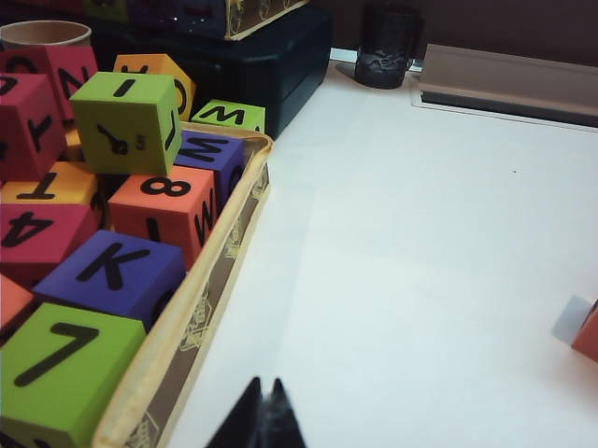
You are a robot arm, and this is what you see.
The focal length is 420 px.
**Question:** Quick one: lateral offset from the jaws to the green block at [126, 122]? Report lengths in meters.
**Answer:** Best guess: 0.104 m to the left.

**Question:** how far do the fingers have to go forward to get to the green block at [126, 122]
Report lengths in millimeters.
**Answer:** Still 195 mm.

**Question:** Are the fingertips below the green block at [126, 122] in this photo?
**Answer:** Yes.

